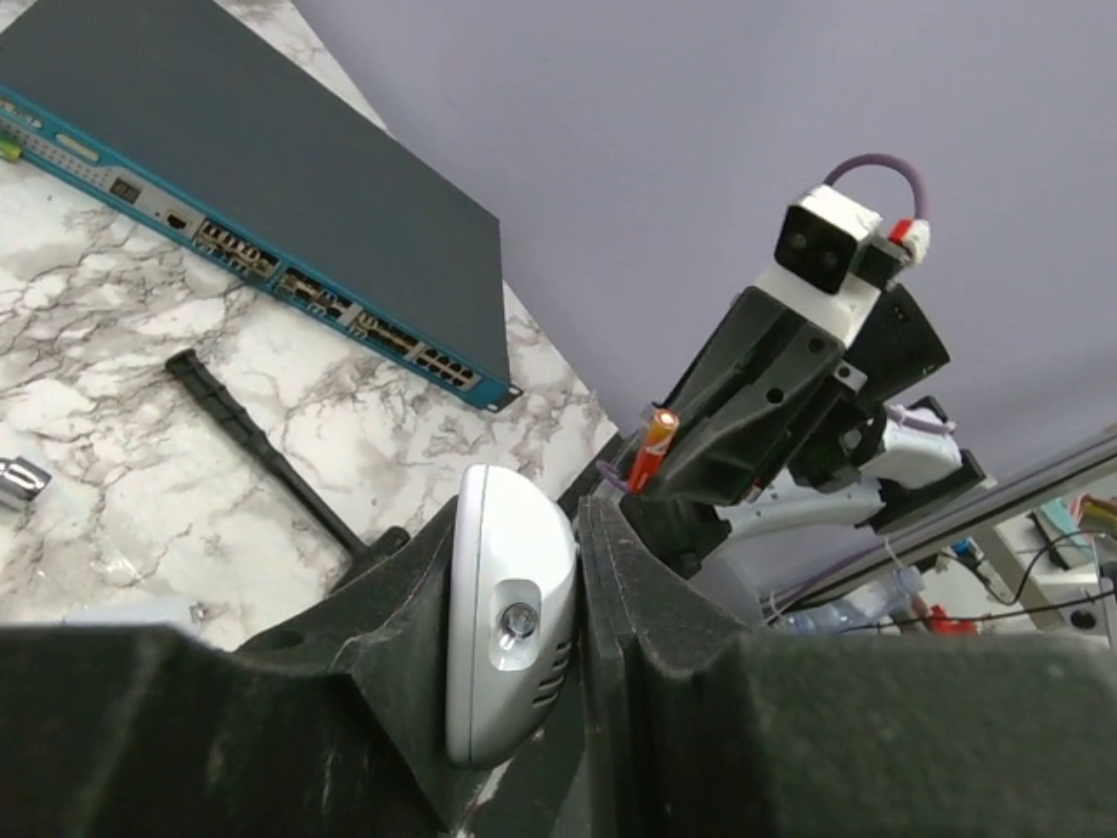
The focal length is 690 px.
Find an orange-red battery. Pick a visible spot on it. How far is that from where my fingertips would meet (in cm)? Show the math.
Where the fingertips would meet: pixel (533, 513), depth ≈ 14.9 cm
Orange-red battery: pixel (665, 423), depth ≈ 28.2 cm
Ahead = object depth − fingertip depth = 28.2 − 14.9 = 13.3 cm
Right of the fingertips ≈ 4.9 cm
Down from the fingertips ≈ -2.0 cm
Distance = √(ahead² + right² + down²) = √(13.3² + 4.9² + (-2.0)²) = 14.3 cm
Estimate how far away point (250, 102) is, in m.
0.597
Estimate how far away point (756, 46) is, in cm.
71.2
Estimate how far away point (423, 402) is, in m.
0.627
